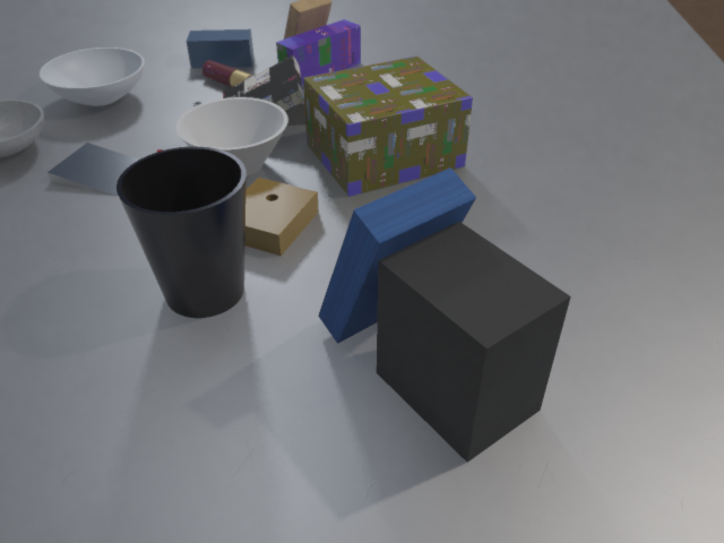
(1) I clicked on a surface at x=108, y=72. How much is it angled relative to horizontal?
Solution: 40°
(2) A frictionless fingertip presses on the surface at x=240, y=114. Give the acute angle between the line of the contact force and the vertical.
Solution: 59°
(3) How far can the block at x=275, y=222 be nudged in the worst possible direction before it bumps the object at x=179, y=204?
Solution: 28 millimeters
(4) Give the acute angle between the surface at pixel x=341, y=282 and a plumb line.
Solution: 0°
